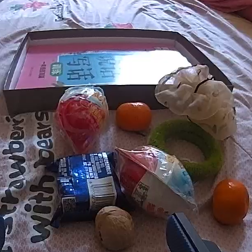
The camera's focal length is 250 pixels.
Please check if the walnut at (115,227)'s width goes beyond 60 millimeters.
1. Yes
2. No
Answer: 2. No
So how far away from us is the walnut at (115,227) in this picture?
1. 120 millimeters
2. 173 millimeters
Answer: 2. 173 millimeters
Not the pixel distance, the real one: how far is the blue packet at (88,191) from the walnut at (115,227)?
1. 38 millimeters
2. 25 millimeters
Answer: 1. 38 millimeters
what depth is the blue packet at (88,191) at
1. 116 millimeters
2. 197 millimeters
3. 68 millimeters
Answer: 2. 197 millimeters
